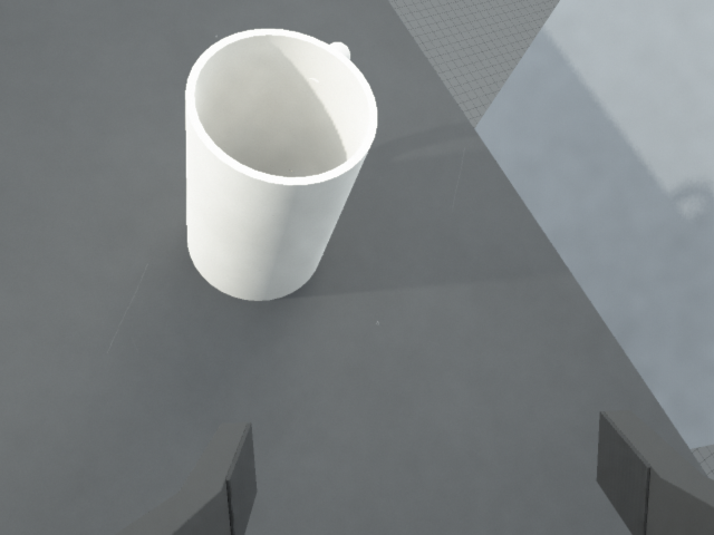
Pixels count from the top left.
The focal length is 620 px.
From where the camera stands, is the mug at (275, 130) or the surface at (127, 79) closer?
The mug at (275, 130), by the look of it.
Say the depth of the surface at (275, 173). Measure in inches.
Depth: 13.3 inches.
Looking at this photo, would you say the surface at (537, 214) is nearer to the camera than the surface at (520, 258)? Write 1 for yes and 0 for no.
0
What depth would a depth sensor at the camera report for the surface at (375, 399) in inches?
It's about 12.4 inches away.
